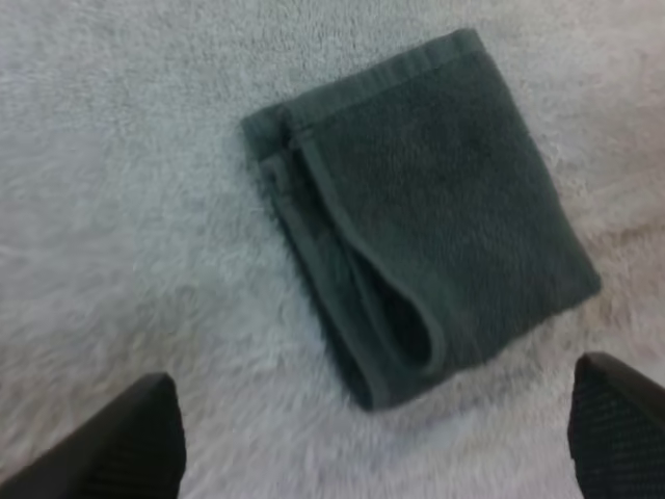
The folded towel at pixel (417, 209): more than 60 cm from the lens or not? nope
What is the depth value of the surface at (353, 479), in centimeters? 25.8 cm
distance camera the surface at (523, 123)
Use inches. 13.8 in
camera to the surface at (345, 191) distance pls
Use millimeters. 278 mm
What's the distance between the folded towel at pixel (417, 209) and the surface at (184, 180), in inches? 4.1 in
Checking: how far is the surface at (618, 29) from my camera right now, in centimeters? 41.7 cm
